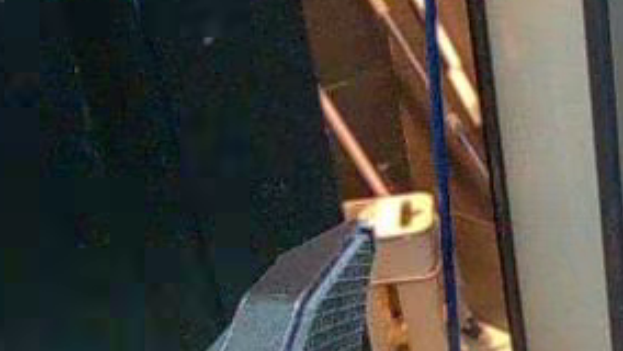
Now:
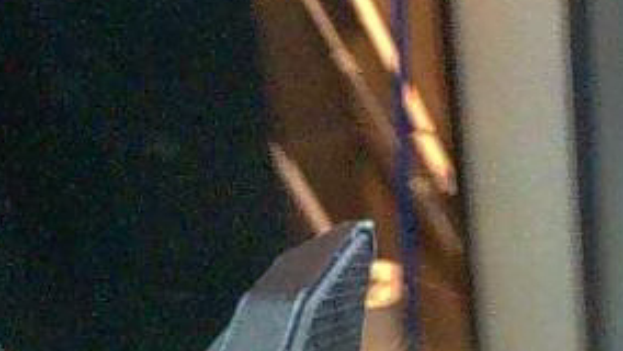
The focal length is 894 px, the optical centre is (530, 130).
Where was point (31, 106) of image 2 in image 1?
[95, 4]
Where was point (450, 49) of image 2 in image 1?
out of view
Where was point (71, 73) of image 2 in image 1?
out of view
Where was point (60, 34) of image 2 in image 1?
out of view
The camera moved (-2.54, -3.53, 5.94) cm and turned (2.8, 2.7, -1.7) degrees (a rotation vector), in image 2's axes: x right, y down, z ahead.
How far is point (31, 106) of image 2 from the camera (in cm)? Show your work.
Same point in image 1: (95, 4)
Lens distortion: small
Corrected for the turn = (95, 4) rotated by (-2.8, -2.7, 1.7) degrees = (48, 32)
Parallax in y = 32 − 106 = -74 px
Pixels from centre = 32 − 130 = -98 px
Depth = (focal length × move down − pixels from centre × move ahead) ÷ parallax = (894 × (-3.53) − (-98) × 5.94) ÷ (-74) = (-3155.82 − (-582.12)) ÷ (-74) = -2573.7 ÷ (-74) = 34.8 cm
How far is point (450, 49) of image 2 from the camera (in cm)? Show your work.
Same point in image 1: out of view, so can't triangulate
Depth by eye ≈ 119.1 cm
